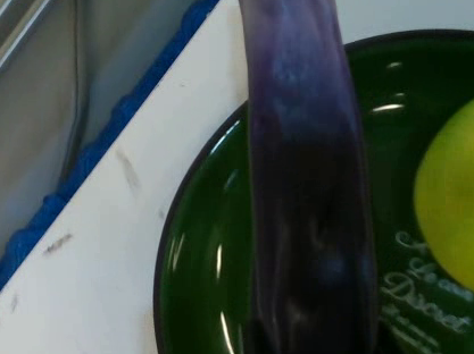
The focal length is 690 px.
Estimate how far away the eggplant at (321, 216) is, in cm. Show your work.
Real span: about 2.9 cm
Edge pixels: (253, 221), (371, 214)
Span in pixels = sqrt((371 - 253)^2 + (221 - 214)^2) = 118 px
Depth = focal length * real span / span in pixels = 690 * 2.9 / 118 = 17.0 cm
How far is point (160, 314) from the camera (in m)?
0.323
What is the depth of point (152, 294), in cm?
34.9
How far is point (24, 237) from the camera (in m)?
0.610
